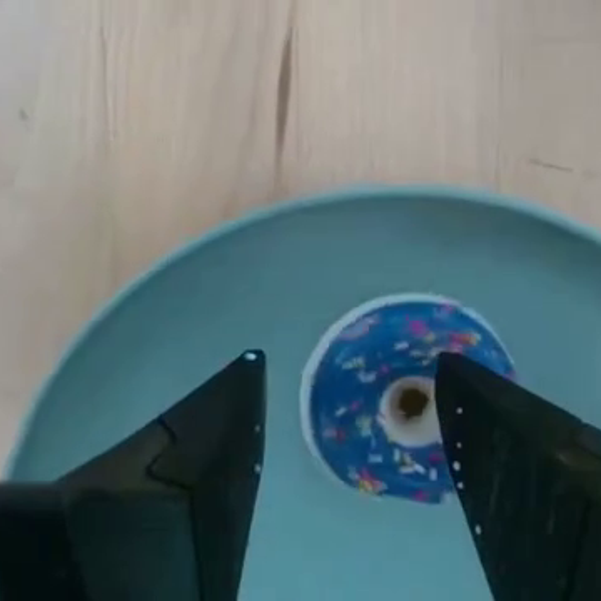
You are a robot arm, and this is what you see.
jaw tips to the tiny blue sprinkled donut near [403, 398] forward along the gripper's axis: 0.2 inches.
in-hand camera vertical offset from the tool axis to the tiny blue sprinkled donut near [403, 398]: Down 0.2 inches.
L/R of the tiny blue sprinkled donut near [403, 398] w.r.t. gripper: Right.
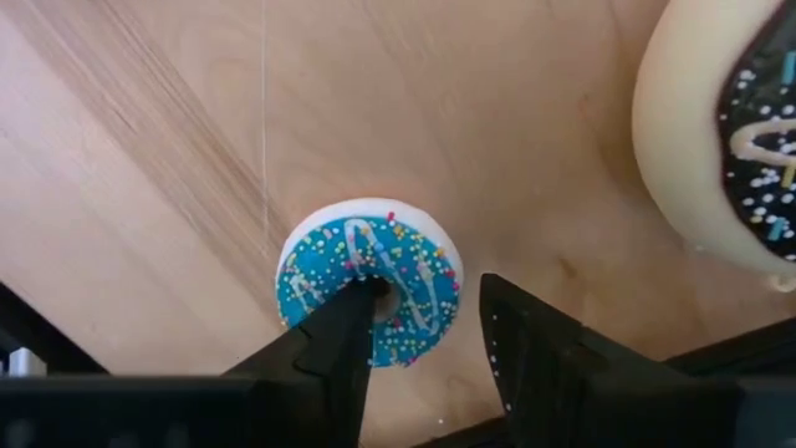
in-hand camera vertical offset from the tool axis to the small blue donut near [418, 271]: Up 0.5 inches.
L/R of the dark brown donut near [728, 130] w.r.t. gripper: Right.
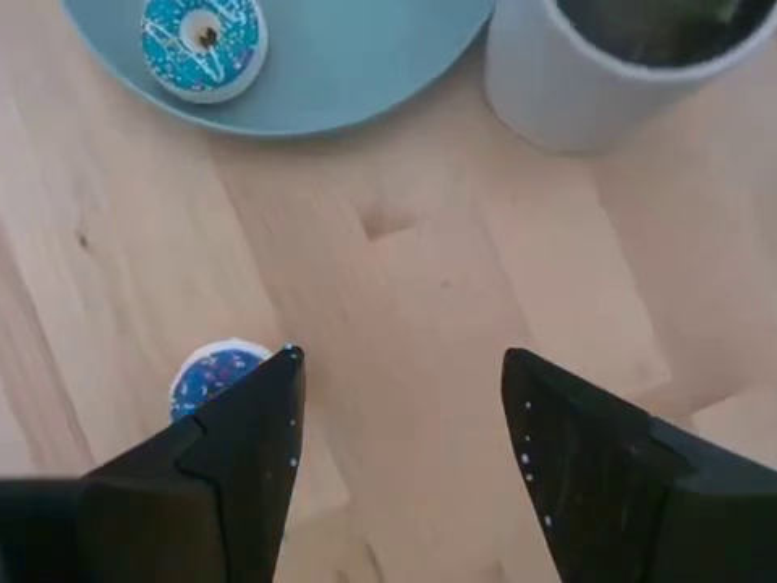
in-hand camera vertical offset from the tool axis to the blue plate near [329, 81]: Up 2.4 inches.
L/R of the blue plate near [329, 81] w.r.t. gripper: Left.
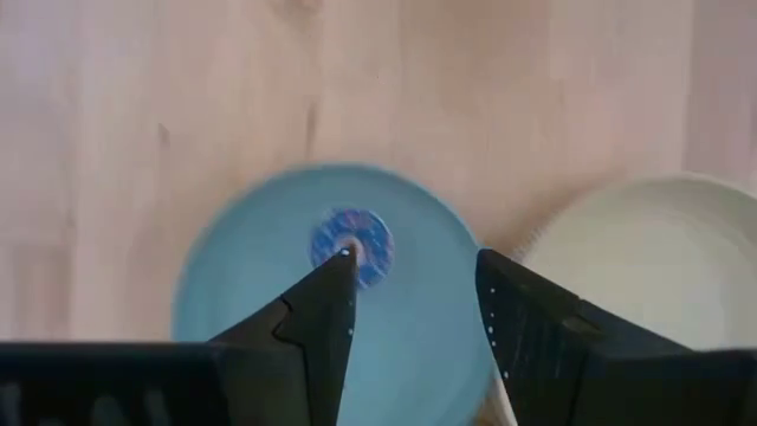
L/R of the blue plate near [237, 272] w.r.t. gripper: Left.
